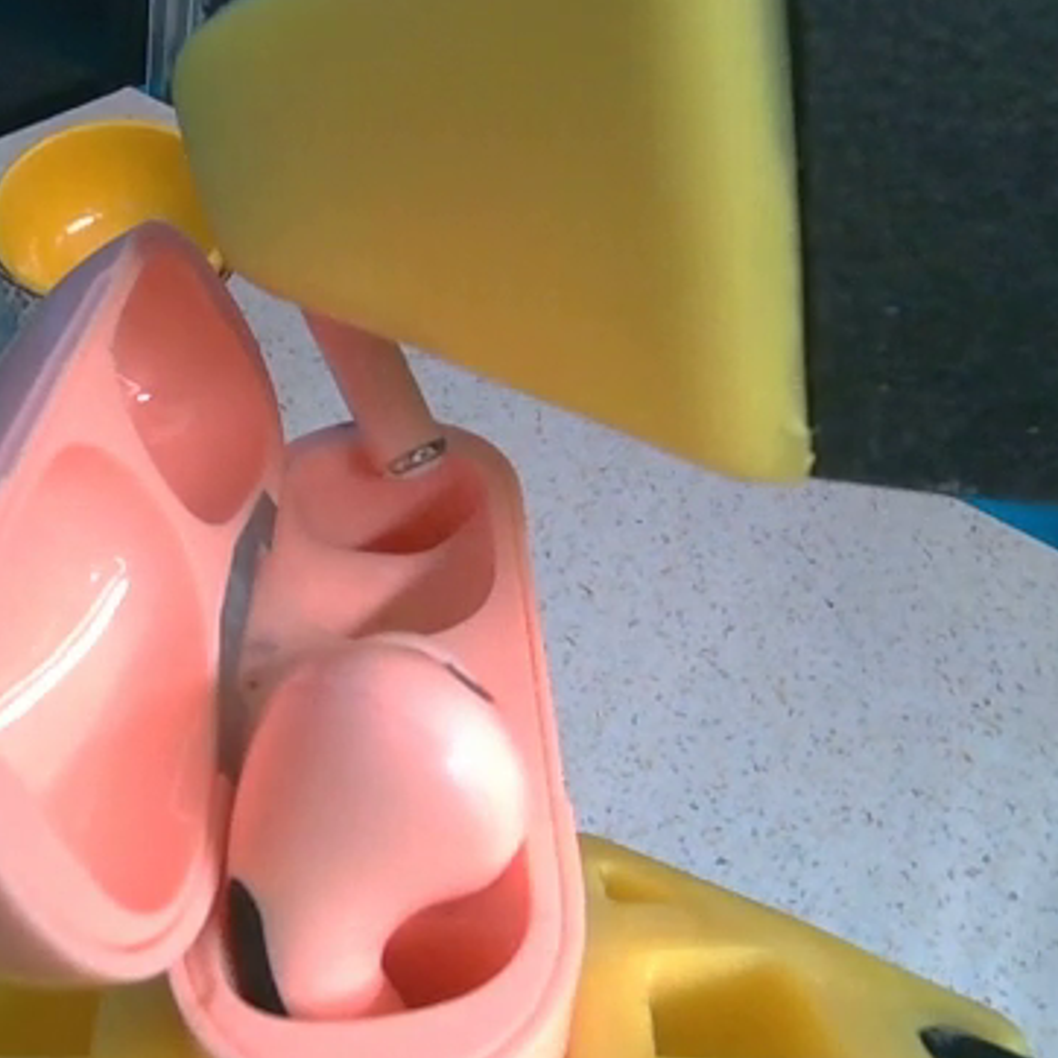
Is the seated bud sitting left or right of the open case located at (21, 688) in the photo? Right
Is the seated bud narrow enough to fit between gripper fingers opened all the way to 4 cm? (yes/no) Yes
